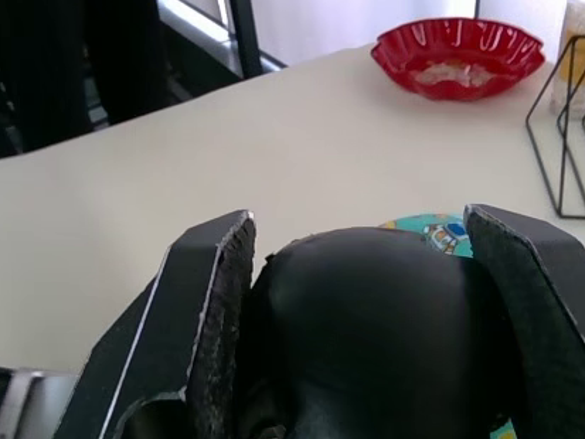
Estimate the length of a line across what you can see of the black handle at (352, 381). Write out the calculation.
Real size ≈ 3.8 cm
Endpoints: (241, 381), (517, 381)
Size in pixels = 517 − 241 = 276 px
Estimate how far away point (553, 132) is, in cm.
67.6
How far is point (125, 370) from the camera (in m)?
0.061
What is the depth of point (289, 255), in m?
0.083
